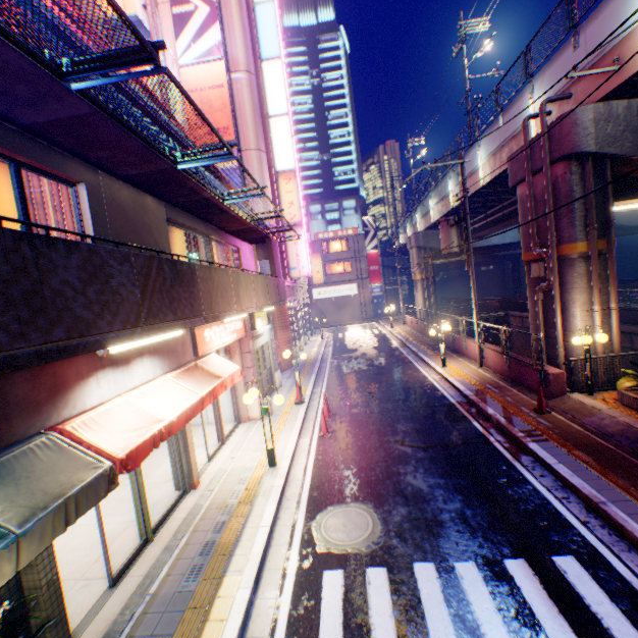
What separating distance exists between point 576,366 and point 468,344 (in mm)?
6612

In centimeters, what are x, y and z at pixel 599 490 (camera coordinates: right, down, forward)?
(549, 336, 640)

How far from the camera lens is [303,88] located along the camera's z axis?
69.6 metres

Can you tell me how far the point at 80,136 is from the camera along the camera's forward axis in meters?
4.86

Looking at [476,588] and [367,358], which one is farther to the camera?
[367,358]

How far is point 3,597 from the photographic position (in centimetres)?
404

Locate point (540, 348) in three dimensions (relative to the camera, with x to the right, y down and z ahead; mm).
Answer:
(7394, 969, 10880)

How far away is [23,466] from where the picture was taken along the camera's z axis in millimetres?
3579

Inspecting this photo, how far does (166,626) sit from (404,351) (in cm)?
1979

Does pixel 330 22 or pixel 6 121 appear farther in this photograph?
pixel 330 22

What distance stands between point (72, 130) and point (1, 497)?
474 cm

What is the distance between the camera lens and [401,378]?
53.4 feet

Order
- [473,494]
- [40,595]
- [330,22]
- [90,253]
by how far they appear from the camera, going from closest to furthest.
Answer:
[90,253] → [40,595] → [473,494] → [330,22]

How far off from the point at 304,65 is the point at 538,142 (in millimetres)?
75378

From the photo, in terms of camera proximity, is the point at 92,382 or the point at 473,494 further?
the point at 473,494

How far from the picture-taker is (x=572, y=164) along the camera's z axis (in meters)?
10.7

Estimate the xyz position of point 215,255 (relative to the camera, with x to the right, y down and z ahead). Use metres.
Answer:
(-3.86, -2.38, 12.15)

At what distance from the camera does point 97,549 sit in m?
6.55

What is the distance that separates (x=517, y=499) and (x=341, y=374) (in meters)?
12.1

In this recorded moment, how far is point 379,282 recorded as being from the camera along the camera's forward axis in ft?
152

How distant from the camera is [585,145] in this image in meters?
10.2

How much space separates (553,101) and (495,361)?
9861mm

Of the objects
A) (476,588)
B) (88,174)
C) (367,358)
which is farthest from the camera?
(367,358)
